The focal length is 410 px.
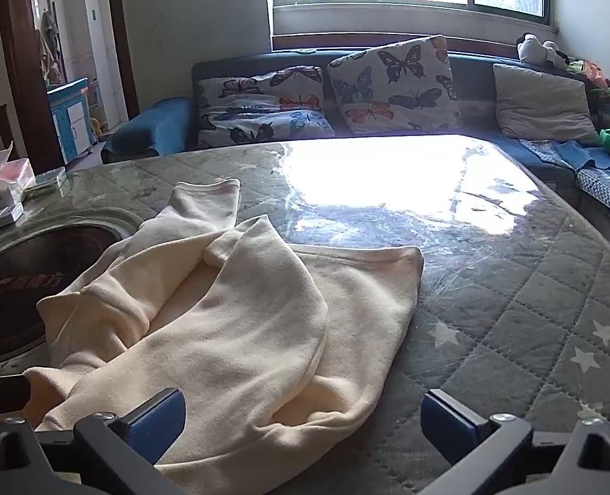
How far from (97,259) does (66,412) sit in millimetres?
267

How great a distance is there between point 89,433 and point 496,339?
24.3cm

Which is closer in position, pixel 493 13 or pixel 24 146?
pixel 24 146

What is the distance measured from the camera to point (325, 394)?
0.658 ft

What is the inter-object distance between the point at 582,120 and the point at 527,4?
4.416 feet

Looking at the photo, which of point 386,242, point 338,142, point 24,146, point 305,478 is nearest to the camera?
point 305,478

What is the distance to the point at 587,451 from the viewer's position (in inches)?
2.53

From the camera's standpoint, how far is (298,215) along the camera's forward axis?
40.6 centimetres

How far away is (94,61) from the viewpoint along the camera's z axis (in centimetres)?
355.0

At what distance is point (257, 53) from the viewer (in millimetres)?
1981

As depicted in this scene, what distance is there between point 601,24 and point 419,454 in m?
2.916

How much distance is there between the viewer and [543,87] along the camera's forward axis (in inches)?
70.00

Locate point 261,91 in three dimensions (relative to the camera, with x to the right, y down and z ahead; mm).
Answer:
(-202, -742, 1828)

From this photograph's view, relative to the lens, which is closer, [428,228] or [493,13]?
[428,228]

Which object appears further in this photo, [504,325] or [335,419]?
[504,325]

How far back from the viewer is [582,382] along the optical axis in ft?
0.664

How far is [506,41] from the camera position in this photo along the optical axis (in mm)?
2400

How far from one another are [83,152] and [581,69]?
149.25 inches

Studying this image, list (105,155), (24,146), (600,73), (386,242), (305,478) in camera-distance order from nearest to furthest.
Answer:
(305,478), (386,242), (105,155), (600,73), (24,146)

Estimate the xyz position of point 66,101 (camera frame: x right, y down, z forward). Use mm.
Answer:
(-1906, -1238, 2754)

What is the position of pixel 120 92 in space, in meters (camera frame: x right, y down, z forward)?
(-1.991, -1.744, 3.933)

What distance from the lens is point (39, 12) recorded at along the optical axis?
108.65 inches

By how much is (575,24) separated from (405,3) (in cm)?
122.9
